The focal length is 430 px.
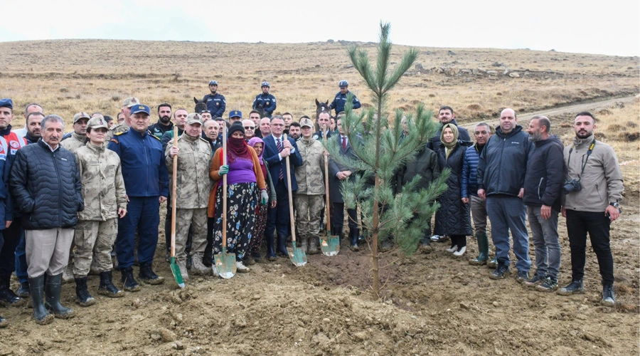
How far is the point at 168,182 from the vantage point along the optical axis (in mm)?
5453

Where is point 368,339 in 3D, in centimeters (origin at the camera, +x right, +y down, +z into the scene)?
(42, 143, 377)

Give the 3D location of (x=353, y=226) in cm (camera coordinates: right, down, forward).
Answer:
(53, 76, 672)

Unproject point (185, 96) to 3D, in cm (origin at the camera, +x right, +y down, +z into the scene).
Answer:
(-800, -483, 2527)

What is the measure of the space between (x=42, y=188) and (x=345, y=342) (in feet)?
10.3

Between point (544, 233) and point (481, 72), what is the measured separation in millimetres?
33131

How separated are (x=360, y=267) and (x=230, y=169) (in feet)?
7.29

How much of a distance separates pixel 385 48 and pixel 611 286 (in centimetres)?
366

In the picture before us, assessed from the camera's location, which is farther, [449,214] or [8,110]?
[449,214]

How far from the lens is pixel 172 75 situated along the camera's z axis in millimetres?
35562

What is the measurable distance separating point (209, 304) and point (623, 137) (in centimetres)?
1731

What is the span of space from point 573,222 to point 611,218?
388 millimetres

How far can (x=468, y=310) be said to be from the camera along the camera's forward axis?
4480mm

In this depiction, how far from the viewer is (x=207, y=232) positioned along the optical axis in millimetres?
5621

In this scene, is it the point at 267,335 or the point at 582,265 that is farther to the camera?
the point at 582,265

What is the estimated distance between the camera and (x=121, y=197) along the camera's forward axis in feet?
15.5

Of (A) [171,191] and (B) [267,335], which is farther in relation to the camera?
(A) [171,191]

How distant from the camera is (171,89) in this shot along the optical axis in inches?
1118

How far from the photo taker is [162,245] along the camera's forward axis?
6.58m

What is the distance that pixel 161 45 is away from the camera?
209 ft

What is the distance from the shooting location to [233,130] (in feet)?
18.1

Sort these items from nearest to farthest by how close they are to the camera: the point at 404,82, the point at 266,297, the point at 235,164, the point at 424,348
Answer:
the point at 424,348, the point at 266,297, the point at 235,164, the point at 404,82

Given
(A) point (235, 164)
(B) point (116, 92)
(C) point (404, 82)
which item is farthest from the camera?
(C) point (404, 82)
